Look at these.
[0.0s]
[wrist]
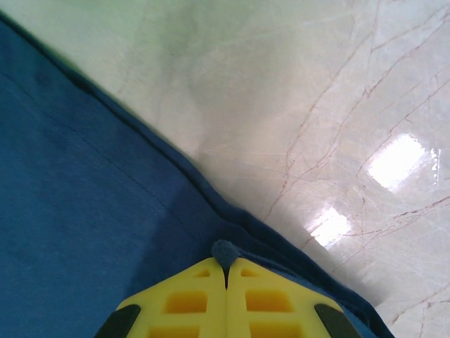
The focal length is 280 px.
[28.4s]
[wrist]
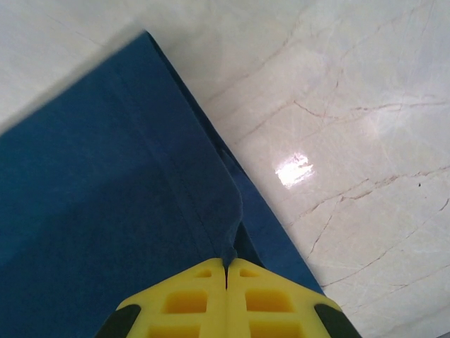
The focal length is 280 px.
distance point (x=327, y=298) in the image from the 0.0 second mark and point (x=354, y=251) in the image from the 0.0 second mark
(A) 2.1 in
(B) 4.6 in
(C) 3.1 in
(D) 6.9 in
(C)
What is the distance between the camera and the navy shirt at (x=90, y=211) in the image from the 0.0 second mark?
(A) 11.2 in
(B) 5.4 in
(B)
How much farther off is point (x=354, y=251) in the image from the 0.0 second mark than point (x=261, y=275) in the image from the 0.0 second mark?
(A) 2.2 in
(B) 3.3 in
(A)
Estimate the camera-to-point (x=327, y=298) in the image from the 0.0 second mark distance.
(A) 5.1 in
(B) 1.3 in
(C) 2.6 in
(C)
